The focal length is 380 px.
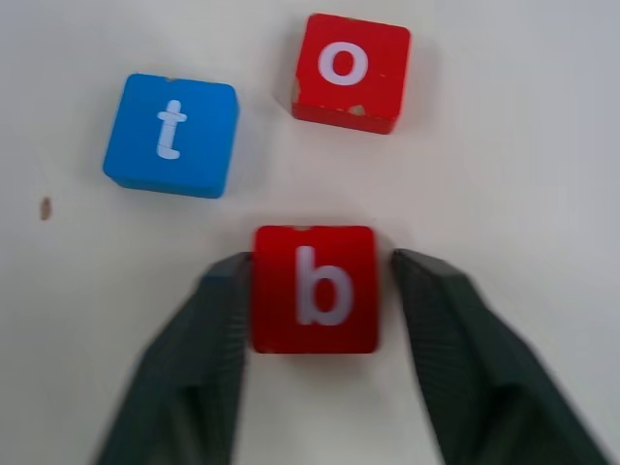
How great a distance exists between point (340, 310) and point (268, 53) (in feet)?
0.27

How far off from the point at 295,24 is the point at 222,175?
0.06 m

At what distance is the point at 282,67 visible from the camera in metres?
0.12

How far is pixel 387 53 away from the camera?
4.23 inches

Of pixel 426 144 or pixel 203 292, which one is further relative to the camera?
pixel 426 144

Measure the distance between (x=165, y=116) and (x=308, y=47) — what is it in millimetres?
44

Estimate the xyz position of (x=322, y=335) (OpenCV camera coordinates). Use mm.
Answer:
(4, 26, 94)

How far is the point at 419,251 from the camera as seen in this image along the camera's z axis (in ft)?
0.34

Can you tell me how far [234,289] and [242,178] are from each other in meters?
0.04

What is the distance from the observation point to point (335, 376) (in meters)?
0.10

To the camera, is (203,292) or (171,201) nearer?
(203,292)

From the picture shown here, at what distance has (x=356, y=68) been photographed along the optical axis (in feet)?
0.35

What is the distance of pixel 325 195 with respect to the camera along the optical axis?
0.358 ft

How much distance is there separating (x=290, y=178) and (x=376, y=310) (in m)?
0.04

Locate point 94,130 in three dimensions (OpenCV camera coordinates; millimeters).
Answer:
(-63, -31, 114)

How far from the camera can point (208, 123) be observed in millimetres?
102

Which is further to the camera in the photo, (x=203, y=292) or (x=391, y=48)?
(x=391, y=48)

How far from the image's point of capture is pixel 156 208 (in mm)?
108

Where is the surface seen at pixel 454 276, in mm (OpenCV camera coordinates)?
(31, 9, 79)

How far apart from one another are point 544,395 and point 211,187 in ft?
0.27

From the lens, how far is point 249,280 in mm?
95
